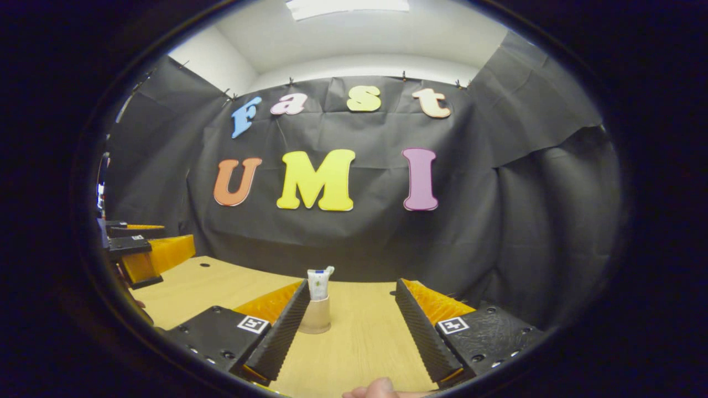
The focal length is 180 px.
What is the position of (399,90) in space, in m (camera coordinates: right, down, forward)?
(0.261, -0.783, 0.839)

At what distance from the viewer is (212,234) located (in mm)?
733

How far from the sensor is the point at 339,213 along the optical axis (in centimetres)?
71.0

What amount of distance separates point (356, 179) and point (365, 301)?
530 millimetres

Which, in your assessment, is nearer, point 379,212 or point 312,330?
point 312,330

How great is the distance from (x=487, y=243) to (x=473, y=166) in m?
0.440

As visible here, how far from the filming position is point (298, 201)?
0.740 meters

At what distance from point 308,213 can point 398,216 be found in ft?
1.207

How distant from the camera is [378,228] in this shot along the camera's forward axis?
689 millimetres

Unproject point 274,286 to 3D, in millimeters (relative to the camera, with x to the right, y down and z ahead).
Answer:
(-318, 362, 568)

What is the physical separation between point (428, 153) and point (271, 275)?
94.4cm

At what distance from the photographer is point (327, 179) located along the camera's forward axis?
2.435 ft

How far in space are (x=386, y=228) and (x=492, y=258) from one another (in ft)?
1.969

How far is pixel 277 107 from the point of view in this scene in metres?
0.866

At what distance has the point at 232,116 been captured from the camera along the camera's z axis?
916 millimetres

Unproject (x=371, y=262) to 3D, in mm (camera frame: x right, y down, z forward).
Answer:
(66, 273, 694)

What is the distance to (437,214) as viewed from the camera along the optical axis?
690 mm

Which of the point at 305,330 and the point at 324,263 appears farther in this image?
the point at 324,263

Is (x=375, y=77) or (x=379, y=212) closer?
(x=379, y=212)

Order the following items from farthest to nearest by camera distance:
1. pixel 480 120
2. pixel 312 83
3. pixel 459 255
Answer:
pixel 312 83, pixel 480 120, pixel 459 255

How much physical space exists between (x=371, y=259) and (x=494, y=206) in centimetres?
67.5

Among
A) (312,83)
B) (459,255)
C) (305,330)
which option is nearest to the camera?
(305,330)

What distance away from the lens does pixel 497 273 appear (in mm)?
630
